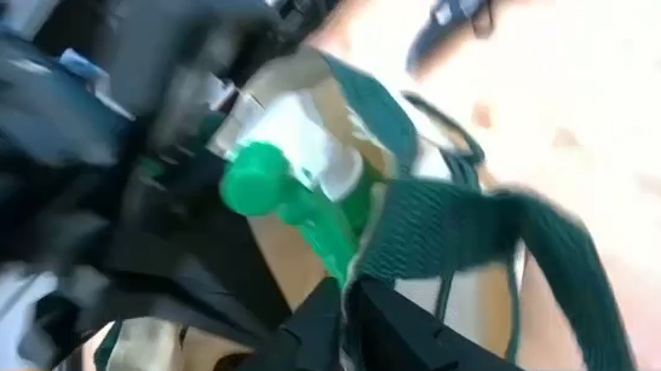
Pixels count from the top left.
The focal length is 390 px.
Robot: what's my move to the green-capped white bottle located at (279,181) in my own frame, on all axes? Answer in centimetres. No need to be exact.
Answer:
left 2 cm, up 3 cm, back 1 cm
How far must the arm move sideways so the gripper is aligned with the green strap located at (463,224)? Answer in centimetres. No need to be exact.
Answer:
right 3 cm
I'd like to know the vertical offset, gripper frame, from my fingers' line to the green strap located at (463,224). Answer in centimetres. No need to be exact.
Answer:
up 2 cm
